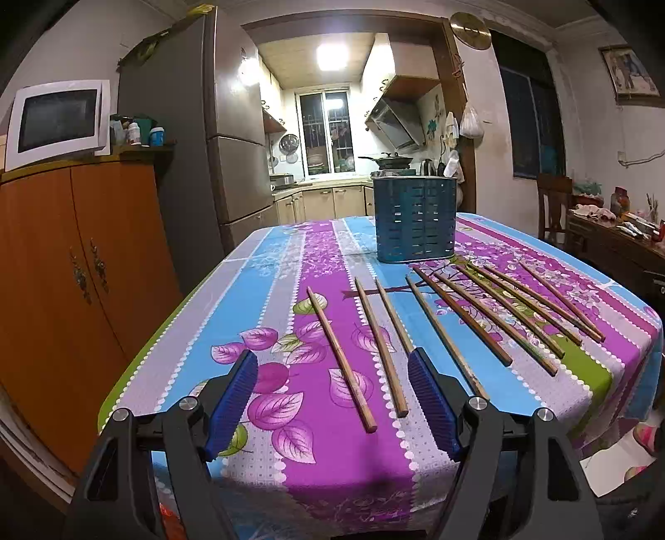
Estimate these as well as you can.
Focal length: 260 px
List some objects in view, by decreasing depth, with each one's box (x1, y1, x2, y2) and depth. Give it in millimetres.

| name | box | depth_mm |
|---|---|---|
| black wok | [358, 152, 413, 170] | 2212 |
| range hood | [368, 98, 425, 152] | 2027 |
| white plastic bag | [459, 102, 484, 139] | 1230 |
| gray refrigerator | [118, 7, 278, 295] | 864 |
| teal plastic basket | [374, 177, 457, 263] | 387 |
| wooden chopstick | [375, 278, 415, 356] | 221 |
| wooden chopstick | [414, 268, 512, 367] | 215 |
| wooden chopstick | [355, 277, 409, 418] | 165 |
| wooden chopstick | [434, 272, 558, 377] | 164 |
| wooden chopstick | [406, 275, 490, 400] | 162 |
| wooden chopstick | [306, 287, 377, 433] | 149 |

